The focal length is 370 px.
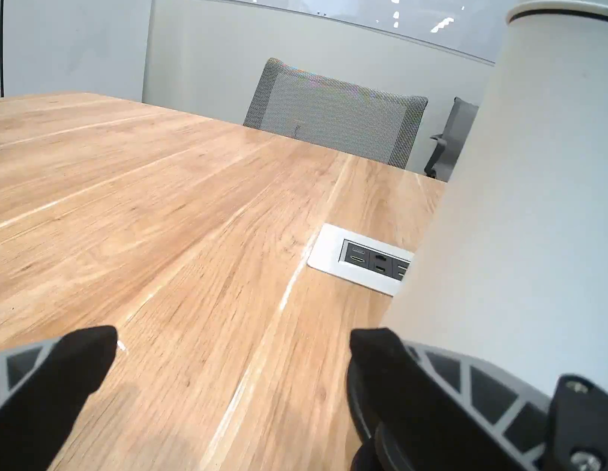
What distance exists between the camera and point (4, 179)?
0.354m

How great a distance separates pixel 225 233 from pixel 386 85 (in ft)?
7.624

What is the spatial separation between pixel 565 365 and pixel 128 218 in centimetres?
36.4

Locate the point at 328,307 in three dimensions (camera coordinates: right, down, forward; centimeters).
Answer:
(2.3, 6.2, 32.2)

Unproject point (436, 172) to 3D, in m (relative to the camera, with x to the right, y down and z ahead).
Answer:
(0.836, -0.395, 2.379)

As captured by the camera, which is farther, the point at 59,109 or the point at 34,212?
the point at 59,109

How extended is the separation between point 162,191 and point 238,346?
26.9cm

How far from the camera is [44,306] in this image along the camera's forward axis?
220 millimetres

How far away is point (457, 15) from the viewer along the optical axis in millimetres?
2165

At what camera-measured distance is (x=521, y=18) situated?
15.6 cm

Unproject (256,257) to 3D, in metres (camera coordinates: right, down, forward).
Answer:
(-0.045, 0.021, 0.361)

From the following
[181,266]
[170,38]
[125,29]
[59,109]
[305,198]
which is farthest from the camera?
[170,38]

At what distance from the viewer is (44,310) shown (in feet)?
0.712

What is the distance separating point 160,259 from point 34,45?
6.764 ft

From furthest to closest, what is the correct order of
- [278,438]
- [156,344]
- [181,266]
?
[181,266]
[156,344]
[278,438]

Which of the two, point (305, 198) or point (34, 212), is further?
point (305, 198)

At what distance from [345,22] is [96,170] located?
2.333m

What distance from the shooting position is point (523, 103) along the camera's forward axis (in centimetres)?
14.8

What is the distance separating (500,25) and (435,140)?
31.68 inches

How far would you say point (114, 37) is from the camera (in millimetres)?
2114

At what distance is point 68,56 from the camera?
1820mm

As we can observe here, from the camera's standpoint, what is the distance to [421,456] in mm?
79

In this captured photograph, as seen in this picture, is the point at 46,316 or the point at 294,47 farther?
the point at 294,47
